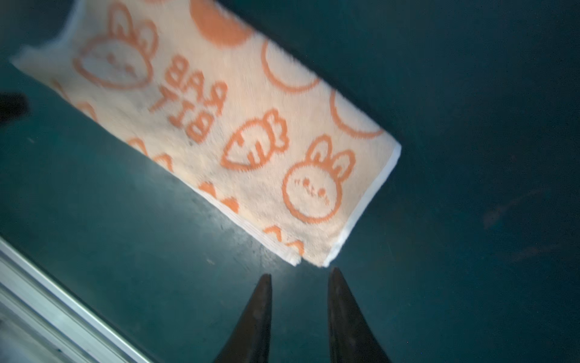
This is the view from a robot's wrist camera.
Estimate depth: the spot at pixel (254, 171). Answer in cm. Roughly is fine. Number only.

16

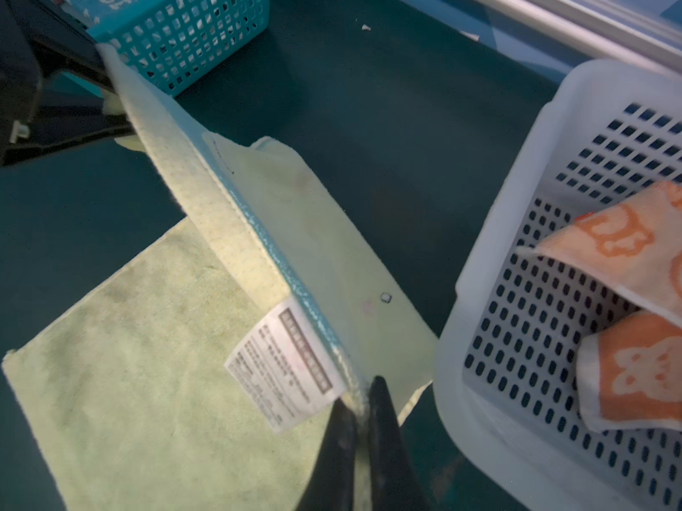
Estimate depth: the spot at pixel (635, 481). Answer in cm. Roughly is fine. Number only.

21

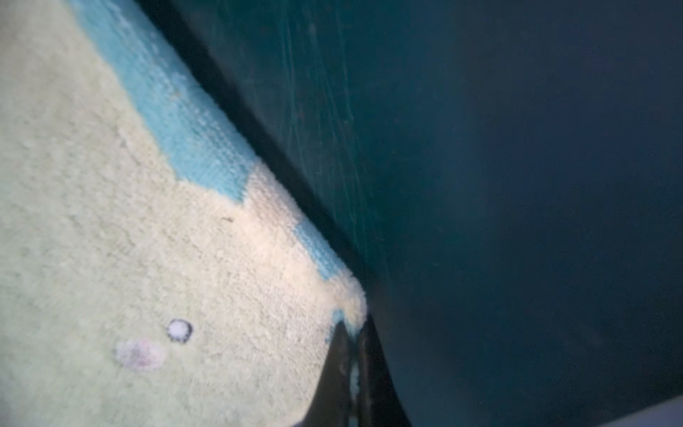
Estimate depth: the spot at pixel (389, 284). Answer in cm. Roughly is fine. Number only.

9

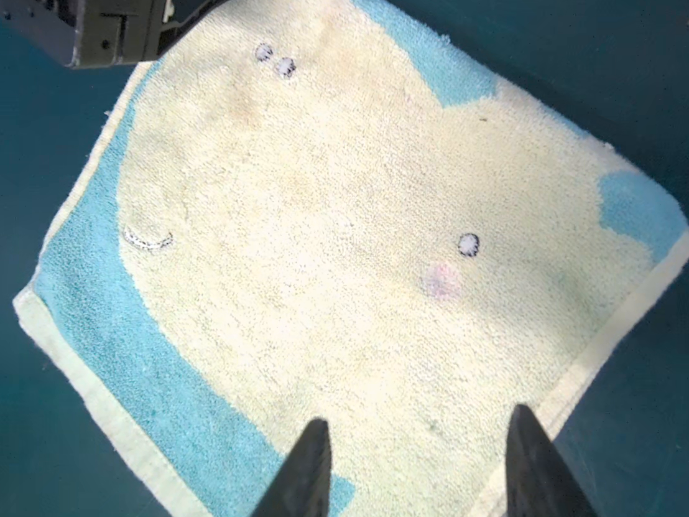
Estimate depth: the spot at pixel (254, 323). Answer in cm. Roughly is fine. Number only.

21

